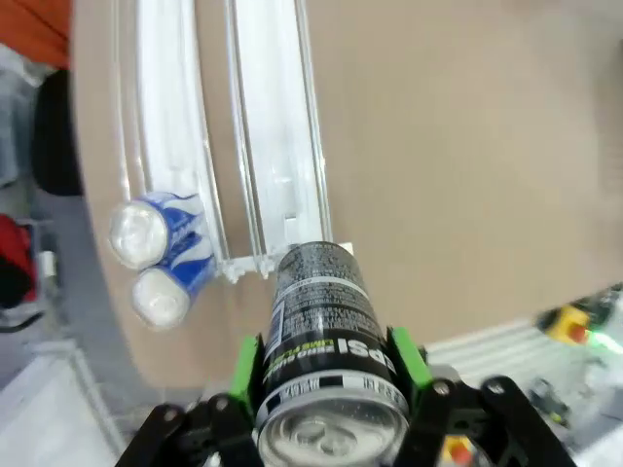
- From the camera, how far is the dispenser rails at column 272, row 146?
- Around 14.4 in
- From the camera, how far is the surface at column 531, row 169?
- Around 16.1 in
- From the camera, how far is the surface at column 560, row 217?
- Around 16.9 in
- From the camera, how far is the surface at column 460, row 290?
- Around 17.3 in
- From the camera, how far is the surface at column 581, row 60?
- Around 14.7 in
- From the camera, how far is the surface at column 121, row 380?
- Around 55.0 in
